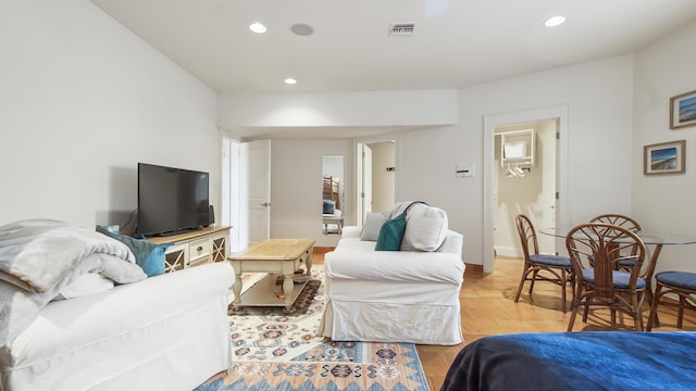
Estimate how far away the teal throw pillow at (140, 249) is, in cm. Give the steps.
Edges: (95, 229), (165, 251)
Real size ≈ 38.3 cm
Apparent size = √((165 − 95)² + (251 − 229)²) = 73 px
Focal length ≈ 290 px
Distance from the camera = focal length × real size / apparent size = 290 × 38.3 / 73 = 152.2 cm
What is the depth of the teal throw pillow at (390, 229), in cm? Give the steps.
Edges: (403, 211), (394, 251)
Real size ≈ 31.4 cm
Apparent size = √((403 − 394)² + (251 − 211)²) = 41 px
Distance from the camera = focal length × real size / apparent size = 290 × 31.4 / 41 = 222.1 cm
